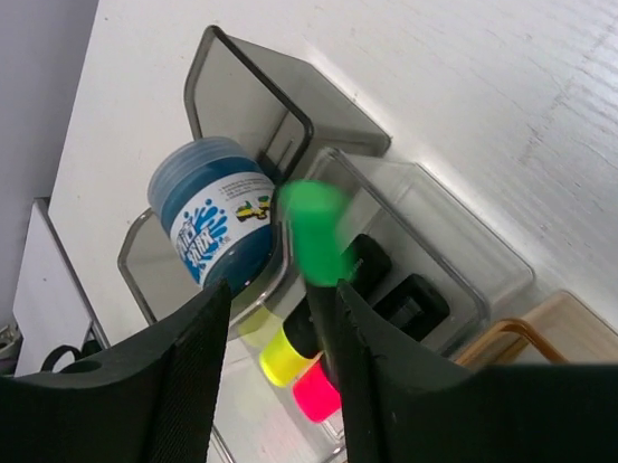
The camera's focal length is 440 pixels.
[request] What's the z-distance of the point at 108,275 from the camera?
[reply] about 0.43 meters
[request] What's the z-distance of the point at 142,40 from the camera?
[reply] about 0.35 meters
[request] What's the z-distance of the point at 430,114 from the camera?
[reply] about 0.20 meters
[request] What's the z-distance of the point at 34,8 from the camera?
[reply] about 0.39 meters
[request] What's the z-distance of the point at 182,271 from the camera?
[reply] about 0.29 meters
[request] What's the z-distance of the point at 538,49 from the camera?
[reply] about 0.17 meters
